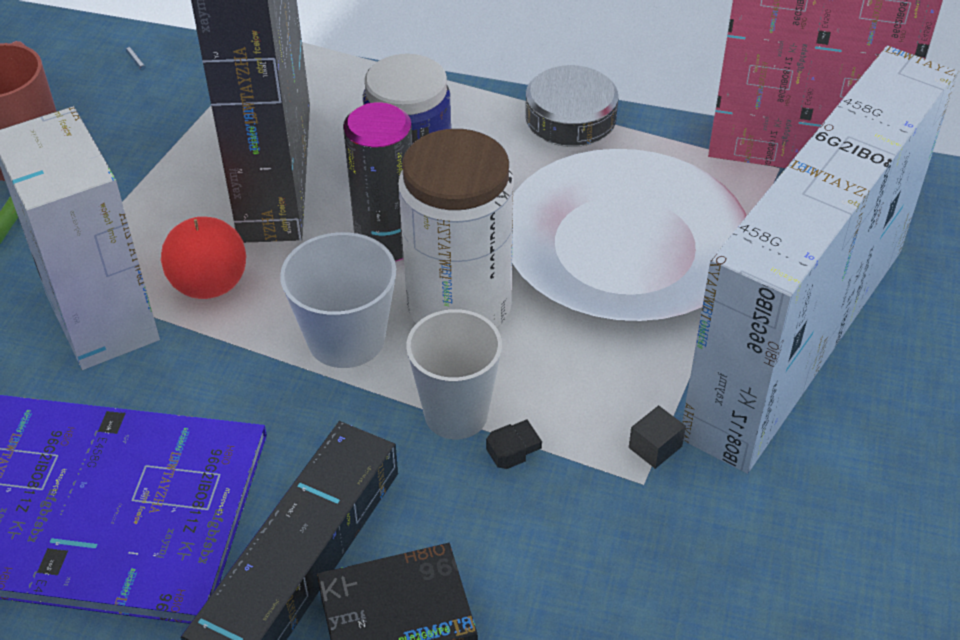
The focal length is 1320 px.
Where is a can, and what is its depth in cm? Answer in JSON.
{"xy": [377, 171], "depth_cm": 103.0}
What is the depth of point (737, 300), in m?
0.853
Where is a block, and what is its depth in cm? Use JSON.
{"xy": [656, 436], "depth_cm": 95.2}
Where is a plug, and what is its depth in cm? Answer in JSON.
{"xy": [512, 444], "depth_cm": 95.7}
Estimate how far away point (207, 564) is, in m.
0.895
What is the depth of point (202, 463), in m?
0.953
